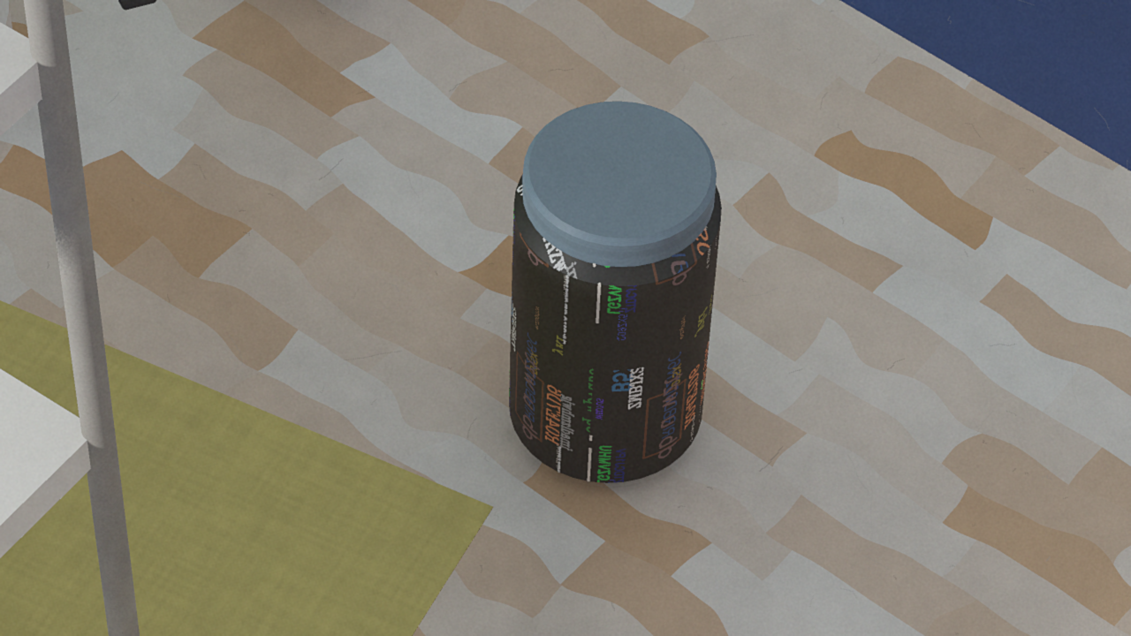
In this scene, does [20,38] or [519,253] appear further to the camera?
[519,253]

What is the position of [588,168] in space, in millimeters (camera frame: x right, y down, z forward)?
(8, -52, 1208)

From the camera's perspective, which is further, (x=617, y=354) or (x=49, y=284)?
(x=49, y=284)

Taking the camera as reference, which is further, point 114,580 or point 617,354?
point 617,354

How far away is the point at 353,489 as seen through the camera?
4.236 ft

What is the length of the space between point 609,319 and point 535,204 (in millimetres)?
50

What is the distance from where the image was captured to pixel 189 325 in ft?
4.39

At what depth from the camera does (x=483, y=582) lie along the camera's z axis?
1.27m

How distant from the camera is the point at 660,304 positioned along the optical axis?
121.3cm

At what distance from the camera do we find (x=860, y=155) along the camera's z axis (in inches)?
55.31

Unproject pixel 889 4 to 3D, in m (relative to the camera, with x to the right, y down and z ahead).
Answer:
(0.228, -0.221, 2.438)

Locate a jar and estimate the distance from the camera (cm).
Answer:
(612,291), 120.2 cm

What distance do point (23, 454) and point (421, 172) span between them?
35.8 cm

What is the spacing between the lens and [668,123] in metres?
1.22

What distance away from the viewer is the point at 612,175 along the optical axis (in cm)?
120.6

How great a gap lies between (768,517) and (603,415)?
0.08 m

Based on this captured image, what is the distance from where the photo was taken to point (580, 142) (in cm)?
121.5

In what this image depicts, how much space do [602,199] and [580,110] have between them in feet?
0.14
